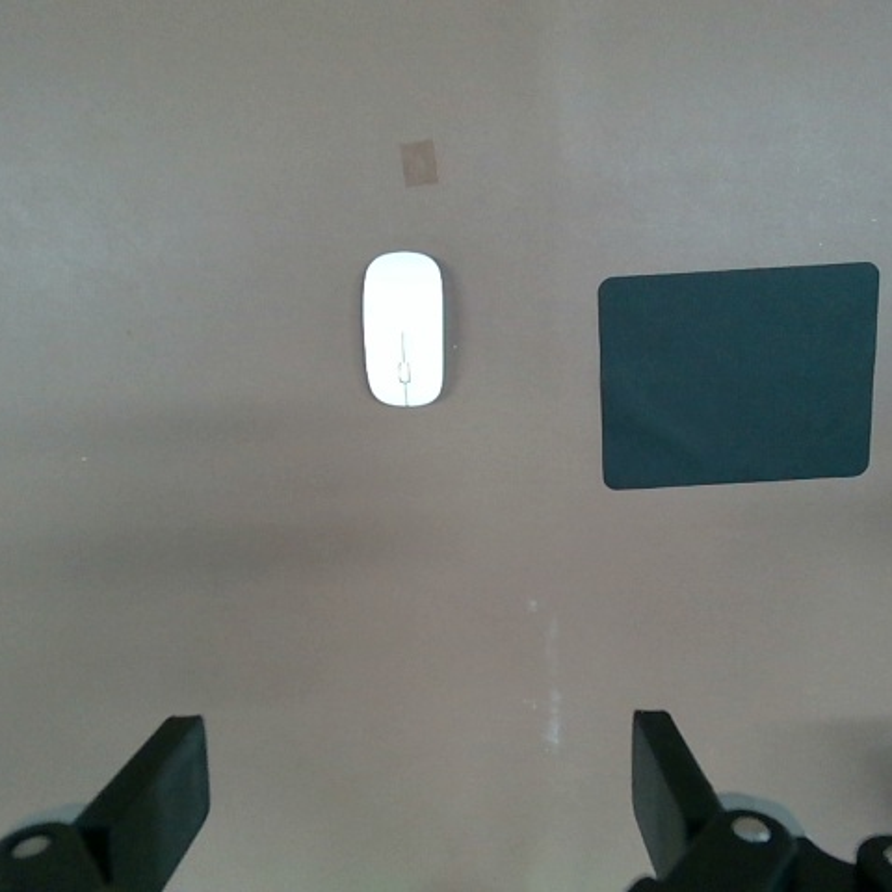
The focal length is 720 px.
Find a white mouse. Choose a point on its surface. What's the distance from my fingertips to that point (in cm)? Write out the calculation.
Where the fingertips would meet: pixel (423, 726), depth ~ 16.4 cm
White mouse: pixel (402, 279), depth ~ 52.3 cm
Forward = object depth - fingertip depth = 52.3 - 16.4 = 35.9 cm
Right of the fingertips ~ -3.8 cm
Down from the fingertips ~ -18.9 cm
Distance = sqrt(forward**2 + right**2 + down**2) = sqrt(35.9**2 + (-3.8)**2 + (-18.9)**2) = 40.7 cm
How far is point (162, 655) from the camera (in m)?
0.60
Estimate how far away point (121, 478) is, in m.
0.57
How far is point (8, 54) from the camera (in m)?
0.50
